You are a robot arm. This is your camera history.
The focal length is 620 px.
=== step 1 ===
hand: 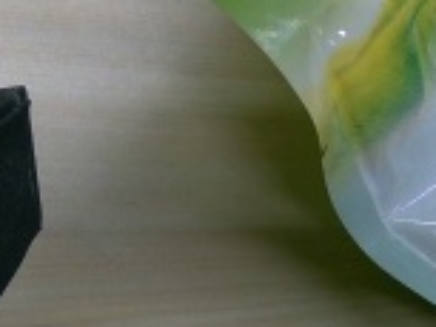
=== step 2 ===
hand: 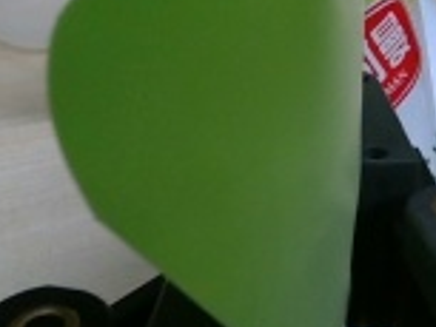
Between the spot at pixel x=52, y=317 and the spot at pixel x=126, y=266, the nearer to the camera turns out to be the spot at pixel x=52, y=317.
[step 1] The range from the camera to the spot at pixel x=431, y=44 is 0.14 metres.
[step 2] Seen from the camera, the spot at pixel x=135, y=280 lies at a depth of 0.21 metres.
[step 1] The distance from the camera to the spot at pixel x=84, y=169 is 0.15 metres.
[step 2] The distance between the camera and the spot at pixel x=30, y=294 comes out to 0.07 metres.
